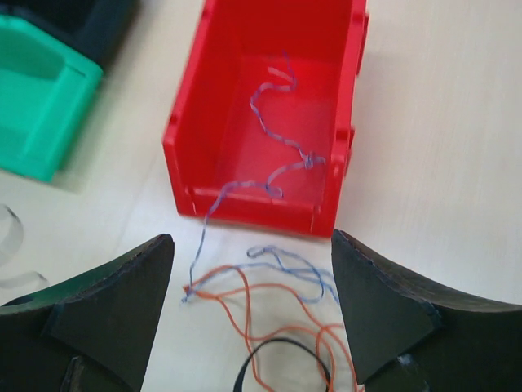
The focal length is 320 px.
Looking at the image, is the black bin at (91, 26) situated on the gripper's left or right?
left
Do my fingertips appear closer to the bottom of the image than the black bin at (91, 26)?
yes
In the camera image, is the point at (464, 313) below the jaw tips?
yes
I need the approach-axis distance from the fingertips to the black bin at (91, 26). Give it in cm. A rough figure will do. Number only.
24
